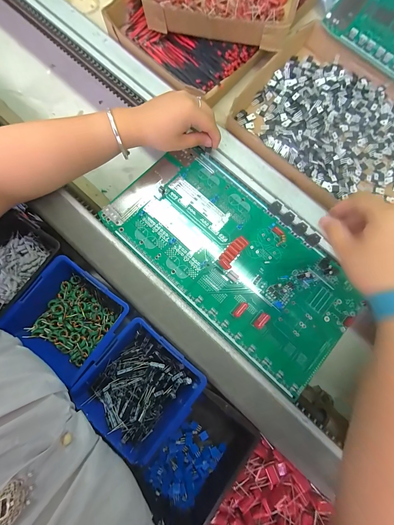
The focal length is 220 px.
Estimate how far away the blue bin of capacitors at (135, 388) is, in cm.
27.9
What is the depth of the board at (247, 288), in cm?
30.7
